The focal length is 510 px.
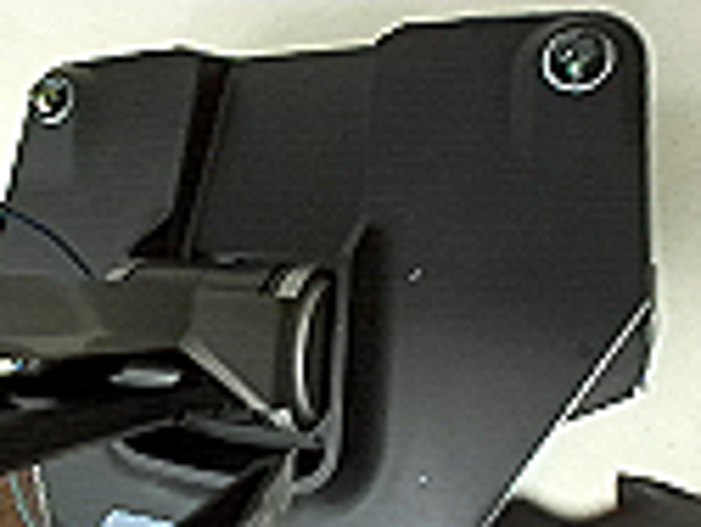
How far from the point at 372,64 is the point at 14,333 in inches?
13.93

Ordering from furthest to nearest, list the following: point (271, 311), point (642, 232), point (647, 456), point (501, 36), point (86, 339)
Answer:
point (647, 456) > point (501, 36) > point (642, 232) > point (271, 311) > point (86, 339)

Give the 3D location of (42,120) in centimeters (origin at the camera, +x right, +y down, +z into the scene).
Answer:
(-33.7, -15.7, 57.0)

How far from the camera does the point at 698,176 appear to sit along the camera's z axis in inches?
23.19

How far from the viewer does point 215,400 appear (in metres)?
0.309

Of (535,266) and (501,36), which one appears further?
(501,36)

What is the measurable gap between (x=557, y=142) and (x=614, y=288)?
0.121m

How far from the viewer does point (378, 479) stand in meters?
0.374

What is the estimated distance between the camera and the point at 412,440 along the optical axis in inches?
14.67

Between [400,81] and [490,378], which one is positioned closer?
[490,378]

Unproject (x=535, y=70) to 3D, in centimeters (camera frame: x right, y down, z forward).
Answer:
(15.0, -15.8, 40.5)

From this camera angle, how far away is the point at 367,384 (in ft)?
1.275

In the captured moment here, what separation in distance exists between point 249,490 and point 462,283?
0.968 feet

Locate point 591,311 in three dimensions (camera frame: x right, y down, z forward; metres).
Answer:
(0.176, 0.035, 0.361)

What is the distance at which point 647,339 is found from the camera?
1.214 ft

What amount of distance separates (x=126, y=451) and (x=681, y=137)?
688mm

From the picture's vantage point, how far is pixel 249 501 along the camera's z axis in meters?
0.115

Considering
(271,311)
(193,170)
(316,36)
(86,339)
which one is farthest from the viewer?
(316,36)

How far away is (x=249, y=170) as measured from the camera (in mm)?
518

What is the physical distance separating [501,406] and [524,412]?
0.052ft

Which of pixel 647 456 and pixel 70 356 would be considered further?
pixel 647 456

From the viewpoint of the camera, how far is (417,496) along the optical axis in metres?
0.364

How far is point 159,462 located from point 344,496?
15.4 centimetres
